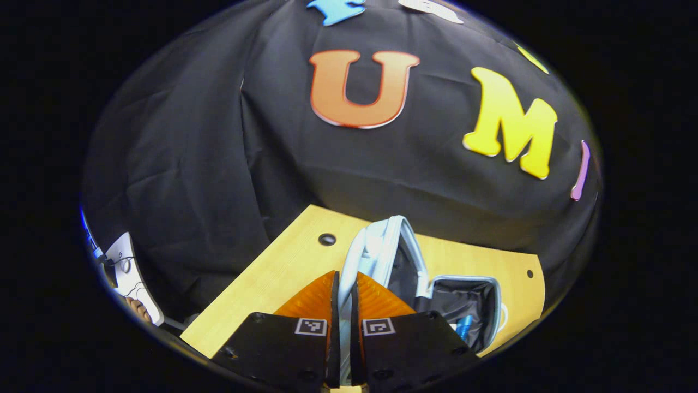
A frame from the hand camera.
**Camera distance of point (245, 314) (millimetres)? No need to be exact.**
238

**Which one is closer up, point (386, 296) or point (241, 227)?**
point (386, 296)

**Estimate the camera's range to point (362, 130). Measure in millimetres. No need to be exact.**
426

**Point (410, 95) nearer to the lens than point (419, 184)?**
Yes.

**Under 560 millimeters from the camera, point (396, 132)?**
Yes.

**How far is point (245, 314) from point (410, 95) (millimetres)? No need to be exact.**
689

